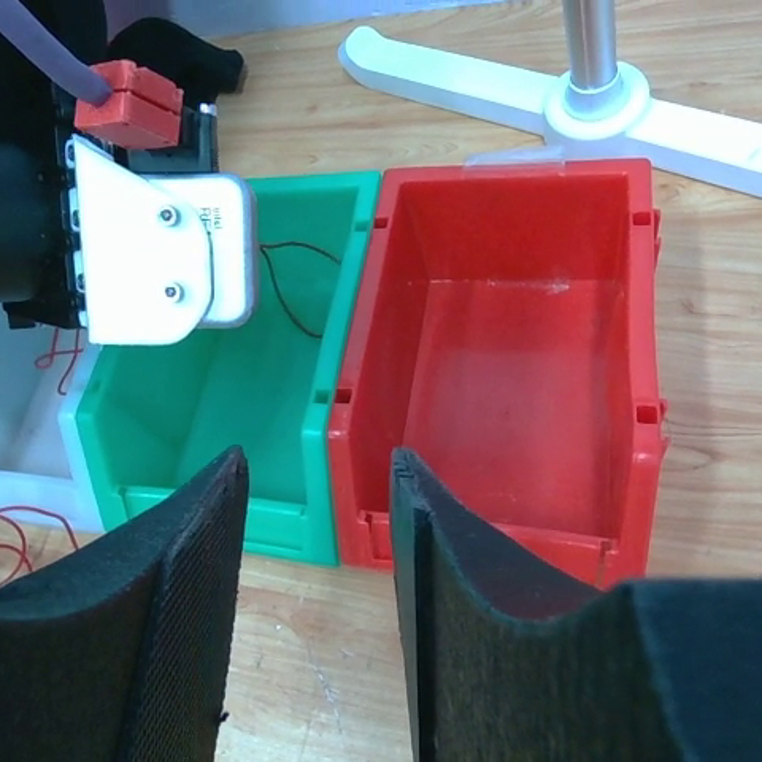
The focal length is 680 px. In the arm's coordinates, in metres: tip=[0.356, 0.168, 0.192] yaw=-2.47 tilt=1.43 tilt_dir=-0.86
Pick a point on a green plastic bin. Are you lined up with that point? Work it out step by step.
Green plastic bin: pixel (202, 396)
Where the gripper would land if it went straight down: (446, 632)
Offset right in the image ≈ -0.128 m
Offset up in the image ≈ 0.135 m
Image right, in the arm's axes = (cos(yaw), sin(yaw)) = (cos(-2.47), sin(-2.47)) = (-0.783, -0.622)
Image up, in the arm's axes = (-sin(yaw), cos(yaw)) = (0.622, -0.783)
Move = offset right × image right + offset up × image up = -0.128 × (-0.783, -0.622) + 0.135 × (0.622, -0.783) = (0.184, -0.026) m
Target = tip + move = (0.356, 0.168) + (0.184, -0.026) = (0.540, 0.142) m
Length of the move = √(0.184² + (-0.026)²) = 0.186 m
Lined up (within 0.02 m)? 0.186 ≥ 0.02, so no
